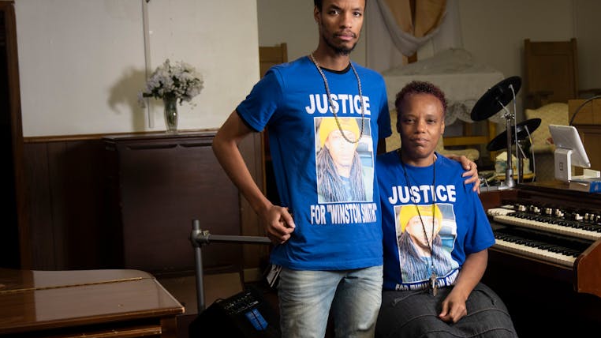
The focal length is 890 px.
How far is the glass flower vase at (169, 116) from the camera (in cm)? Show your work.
Edges: (170, 95), (171, 132)
True size ≈ 24.9 cm
Size in the image = sqrt((171 - 170)^2 + (132 - 95)^2) = 37 px
Depth = focal length * true size / size in the image = 890 * 24.9 / 37 = 598.9 cm
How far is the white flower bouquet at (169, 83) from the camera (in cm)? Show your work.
Edges: (146, 81), (204, 81)
True size ≈ 38.6 cm
Size in the image = 204 - 146 = 58 px
Depth = focal length * true size / size in the image = 890 * 38.6 / 58 = 592.3 cm
